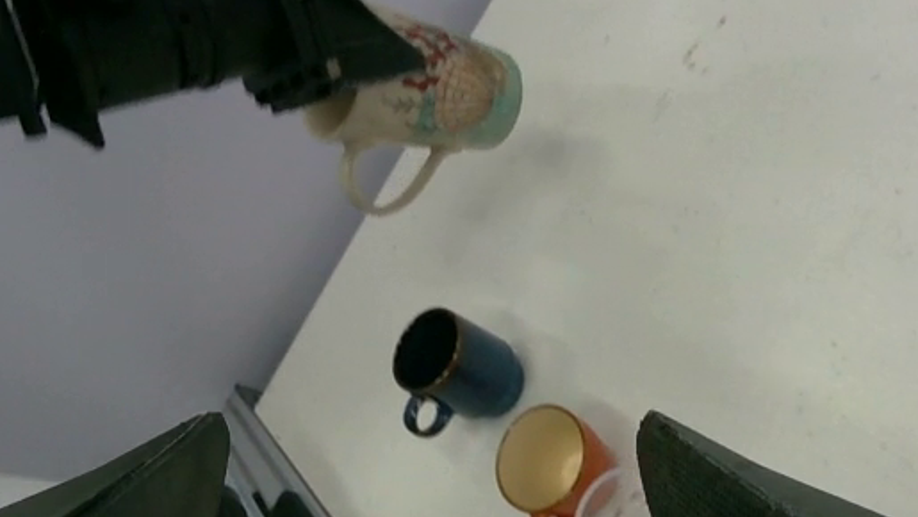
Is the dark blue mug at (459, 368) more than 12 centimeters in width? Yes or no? no
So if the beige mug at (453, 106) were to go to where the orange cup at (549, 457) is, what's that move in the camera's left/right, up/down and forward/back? 5 centimeters right, 22 centimeters down, 6 centimeters back
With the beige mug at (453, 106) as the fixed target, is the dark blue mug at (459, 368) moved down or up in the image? up
